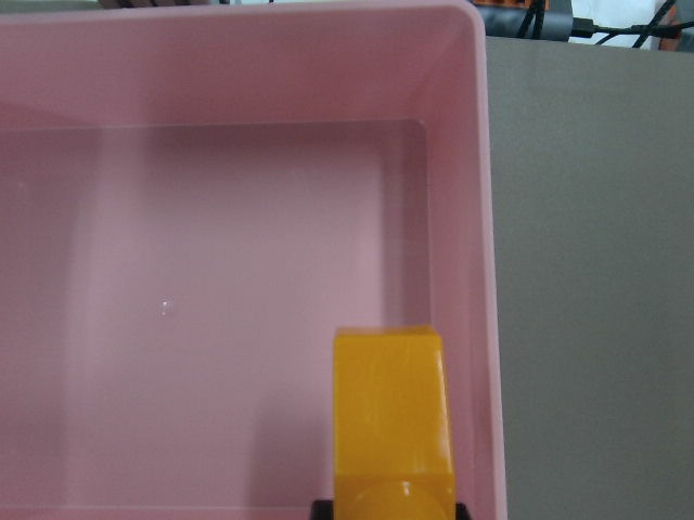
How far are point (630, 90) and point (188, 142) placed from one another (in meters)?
0.262

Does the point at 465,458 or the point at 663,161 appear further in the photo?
the point at 663,161

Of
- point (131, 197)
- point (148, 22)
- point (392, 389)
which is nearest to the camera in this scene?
point (392, 389)

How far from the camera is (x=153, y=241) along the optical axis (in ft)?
0.951

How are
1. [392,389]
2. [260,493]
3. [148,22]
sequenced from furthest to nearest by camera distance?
[260,493]
[148,22]
[392,389]

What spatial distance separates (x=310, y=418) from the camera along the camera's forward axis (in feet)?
0.907

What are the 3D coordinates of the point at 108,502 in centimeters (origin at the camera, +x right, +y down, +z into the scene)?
(-13.1, 13.4, 27.4)

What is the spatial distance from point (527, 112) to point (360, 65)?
113 millimetres

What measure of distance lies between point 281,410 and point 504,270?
147mm

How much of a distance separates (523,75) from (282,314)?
0.652 ft

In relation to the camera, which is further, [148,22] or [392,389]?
[148,22]

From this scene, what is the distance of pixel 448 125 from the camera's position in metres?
0.244

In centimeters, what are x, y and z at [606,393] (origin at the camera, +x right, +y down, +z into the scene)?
(14.2, 7.4, 27.5)

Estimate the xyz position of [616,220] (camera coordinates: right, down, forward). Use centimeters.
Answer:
(15.2, -2.2, 28.5)

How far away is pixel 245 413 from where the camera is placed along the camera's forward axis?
27.8cm

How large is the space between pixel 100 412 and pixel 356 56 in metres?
0.234

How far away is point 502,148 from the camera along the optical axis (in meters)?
0.291

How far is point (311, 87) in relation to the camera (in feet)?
0.845

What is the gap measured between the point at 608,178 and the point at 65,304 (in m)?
0.320

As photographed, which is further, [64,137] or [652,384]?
[64,137]

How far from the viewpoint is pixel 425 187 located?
289mm

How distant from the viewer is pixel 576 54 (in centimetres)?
29.7

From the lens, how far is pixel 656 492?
0.269m
